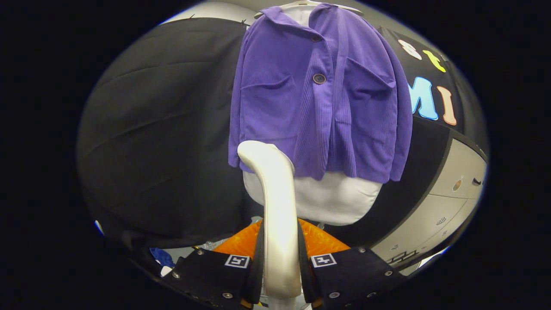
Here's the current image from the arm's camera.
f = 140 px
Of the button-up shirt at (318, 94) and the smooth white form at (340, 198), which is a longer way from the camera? smooth white form
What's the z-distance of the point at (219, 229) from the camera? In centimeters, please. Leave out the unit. 97.3
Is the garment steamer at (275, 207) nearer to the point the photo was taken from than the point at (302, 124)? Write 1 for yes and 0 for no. 1
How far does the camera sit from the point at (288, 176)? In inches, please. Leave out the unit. 5.6
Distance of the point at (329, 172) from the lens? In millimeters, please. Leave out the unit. 253
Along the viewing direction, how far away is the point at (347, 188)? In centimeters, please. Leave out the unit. 24.9
